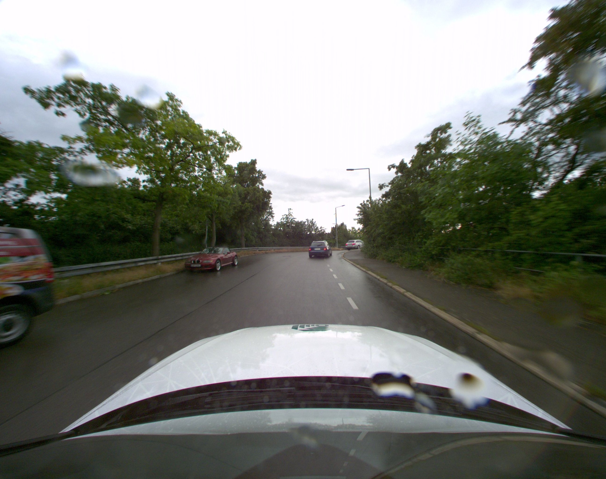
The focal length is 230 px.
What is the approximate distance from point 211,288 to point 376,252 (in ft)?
41.8

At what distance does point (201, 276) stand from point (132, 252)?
6353 mm

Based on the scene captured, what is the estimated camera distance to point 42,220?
1062 centimetres

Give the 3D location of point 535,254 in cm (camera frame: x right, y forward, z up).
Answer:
(579, 575, -41)

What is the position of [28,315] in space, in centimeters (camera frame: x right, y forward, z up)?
(-469, 381, -128)

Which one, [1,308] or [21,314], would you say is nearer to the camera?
[1,308]

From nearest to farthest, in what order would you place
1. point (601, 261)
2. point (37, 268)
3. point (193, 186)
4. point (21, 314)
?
point (21, 314) → point (37, 268) → point (601, 261) → point (193, 186)

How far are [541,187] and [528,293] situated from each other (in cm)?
379

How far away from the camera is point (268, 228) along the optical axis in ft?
111

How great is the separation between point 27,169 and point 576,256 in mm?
15100

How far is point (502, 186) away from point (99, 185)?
1432 centimetres

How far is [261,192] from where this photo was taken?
22.2m

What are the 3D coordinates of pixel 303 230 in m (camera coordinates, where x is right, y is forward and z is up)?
(-0.70, 40.05, 1.33)

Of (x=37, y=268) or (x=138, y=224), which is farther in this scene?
(x=138, y=224)

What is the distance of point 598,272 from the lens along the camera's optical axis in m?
4.58

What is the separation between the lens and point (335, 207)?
44.1 metres

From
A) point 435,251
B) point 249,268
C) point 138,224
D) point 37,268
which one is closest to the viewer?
point 37,268

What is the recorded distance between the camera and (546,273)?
427cm

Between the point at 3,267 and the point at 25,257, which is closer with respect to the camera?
the point at 3,267

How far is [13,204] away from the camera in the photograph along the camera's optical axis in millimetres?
9359

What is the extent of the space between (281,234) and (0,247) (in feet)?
107

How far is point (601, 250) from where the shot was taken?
455cm

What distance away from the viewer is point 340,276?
9280mm
